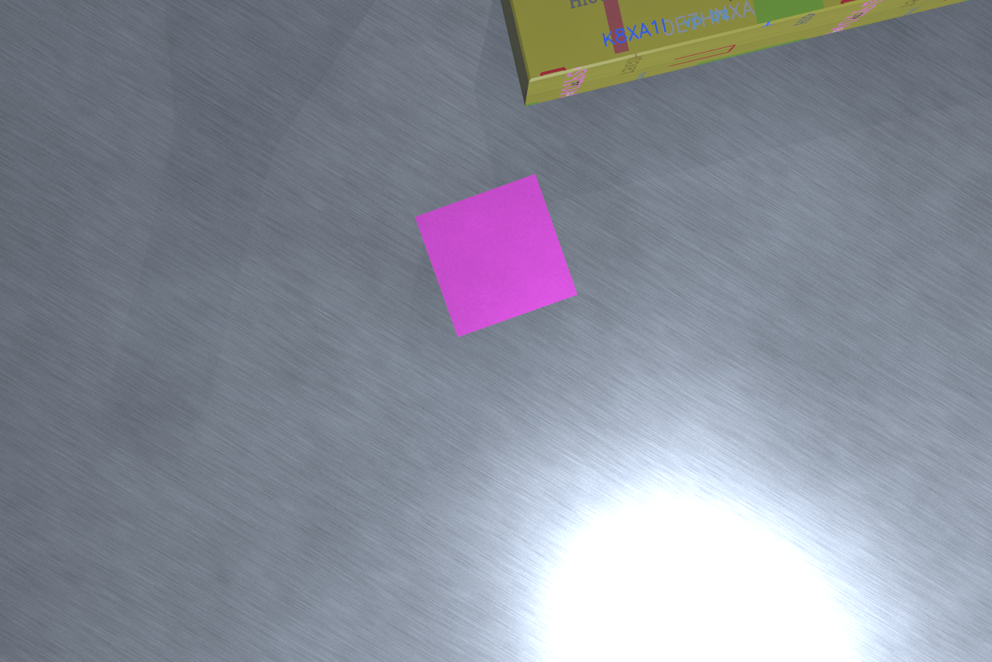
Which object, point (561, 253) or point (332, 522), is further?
point (332, 522)

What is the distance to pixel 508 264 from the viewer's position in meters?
0.248

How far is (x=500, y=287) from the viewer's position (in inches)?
9.79

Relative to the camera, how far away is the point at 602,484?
0.293m

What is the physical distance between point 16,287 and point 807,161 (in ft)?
0.998

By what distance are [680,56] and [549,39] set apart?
4.9 cm

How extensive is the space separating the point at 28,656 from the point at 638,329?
26.8cm

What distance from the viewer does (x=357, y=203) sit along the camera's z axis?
289 millimetres

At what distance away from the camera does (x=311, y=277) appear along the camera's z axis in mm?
290

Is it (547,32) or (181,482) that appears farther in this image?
(181,482)

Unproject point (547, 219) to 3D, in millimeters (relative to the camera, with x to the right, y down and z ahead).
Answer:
(17, -36, 248)

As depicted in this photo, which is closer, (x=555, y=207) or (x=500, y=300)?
(x=500, y=300)

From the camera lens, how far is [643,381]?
0.957 feet

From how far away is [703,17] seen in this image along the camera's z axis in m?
0.253

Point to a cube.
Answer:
[496,255]

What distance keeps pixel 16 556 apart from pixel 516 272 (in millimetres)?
224

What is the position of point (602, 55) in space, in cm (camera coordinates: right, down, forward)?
(3.5, -9.2, 25.3)

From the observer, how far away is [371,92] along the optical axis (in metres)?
0.287
